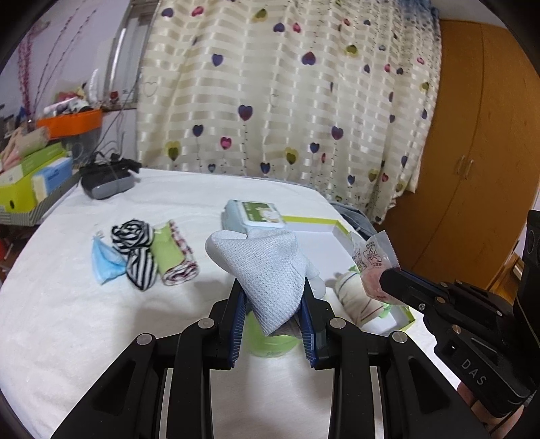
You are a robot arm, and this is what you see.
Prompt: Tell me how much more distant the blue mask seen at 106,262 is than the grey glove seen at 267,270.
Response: 4.7 in

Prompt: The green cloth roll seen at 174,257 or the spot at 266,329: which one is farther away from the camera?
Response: The green cloth roll seen at 174,257

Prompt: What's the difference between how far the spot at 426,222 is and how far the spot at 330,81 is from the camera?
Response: 8.0 in

